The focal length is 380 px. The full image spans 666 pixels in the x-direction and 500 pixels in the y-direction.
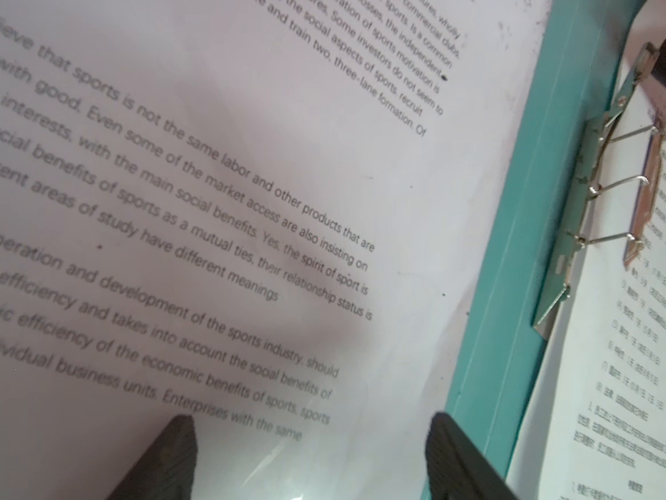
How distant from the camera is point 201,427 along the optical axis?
10.0 centimetres

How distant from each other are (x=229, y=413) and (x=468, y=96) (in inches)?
5.09

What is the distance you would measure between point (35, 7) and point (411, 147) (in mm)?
108

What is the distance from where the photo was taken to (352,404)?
0.125 meters

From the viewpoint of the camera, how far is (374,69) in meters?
0.121

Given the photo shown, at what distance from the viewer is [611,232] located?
199 millimetres

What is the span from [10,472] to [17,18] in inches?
3.58

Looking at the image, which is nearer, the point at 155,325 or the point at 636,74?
the point at 155,325

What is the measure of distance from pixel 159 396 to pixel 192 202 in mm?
46

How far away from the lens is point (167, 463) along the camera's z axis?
0.256 feet

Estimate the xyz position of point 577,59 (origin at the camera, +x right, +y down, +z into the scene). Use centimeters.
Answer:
(11.1, -8.2, 17.8)

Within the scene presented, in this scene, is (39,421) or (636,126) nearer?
(39,421)

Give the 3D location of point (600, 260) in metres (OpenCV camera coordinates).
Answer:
(0.127, 0.004, 0.193)

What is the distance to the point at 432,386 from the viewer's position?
0.467ft

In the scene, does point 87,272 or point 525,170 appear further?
point 525,170

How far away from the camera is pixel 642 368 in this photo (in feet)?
0.727

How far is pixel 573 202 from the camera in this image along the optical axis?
177 mm

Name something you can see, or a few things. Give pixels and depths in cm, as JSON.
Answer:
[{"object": "metal clip", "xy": [585, 186], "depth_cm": 17.7}]
